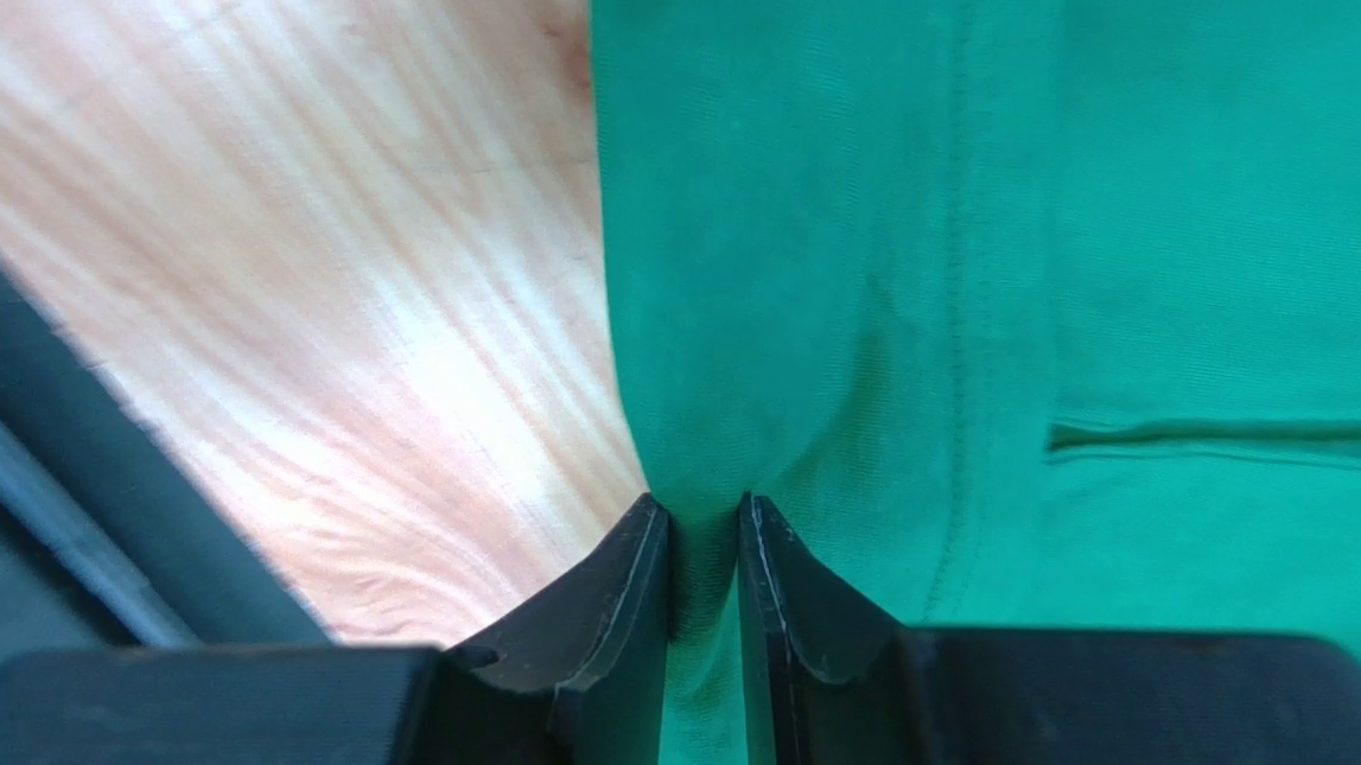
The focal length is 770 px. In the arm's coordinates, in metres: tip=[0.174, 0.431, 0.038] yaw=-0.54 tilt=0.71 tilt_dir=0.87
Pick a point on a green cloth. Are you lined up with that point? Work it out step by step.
Green cloth: pixel (1024, 229)
Spot straight below the gripper: (697, 504)
Gap right in the image ≈ 0.070 m
Gap up in the image ≈ 0.054 m
Image right, in the arm's axes = (cos(yaw), sin(yaw)) = (cos(-0.54), sin(-0.54)) = (0.858, -0.514)
Image up, in the arm's axes = (-sin(yaw), cos(yaw)) = (0.514, 0.858)
Move = gap right · image right + gap up · image up = 0.070 · (0.858, -0.514) + 0.054 · (0.514, 0.858) = (0.088, 0.010) m
Target = tip + move = (0.174, 0.431) + (0.088, 0.010) = (0.262, 0.441) m
Distance to move = √(0.088² + 0.010²) = 0.089 m
Lined up (within 0.02 m)? 0.089 ≥ 0.02, so no
